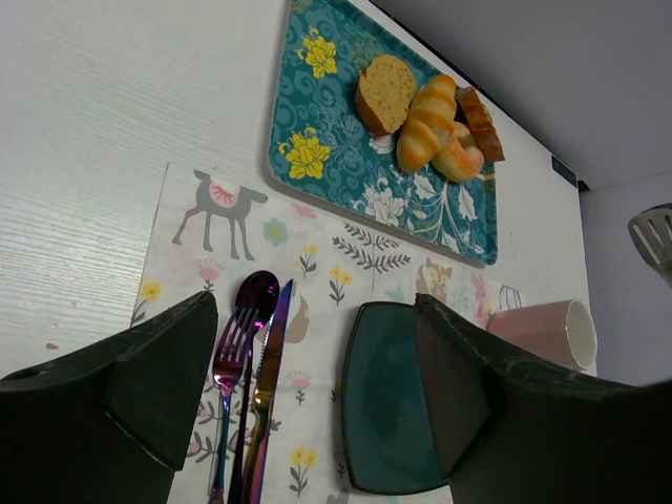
### I want to know how far the thin metal utensil @ (229, 357) is from the camera. Use cm. No need to be exact.
33 cm

### what sideways move puts the gripper in line with the thin metal utensil @ (229, 357)? Use cm. No need to be exact.
Left by 7 cm

### Robot, is the bread @ (389, 84) under 30 cm from your finger tips?
No

### Is the plate @ (391, 456) on the left or right of the gripper as seen in the photo?
Right

### How much reach is still needed along the approach axis to get level with the plate @ (391, 456)? Use cm. No need to be exact.
2 cm

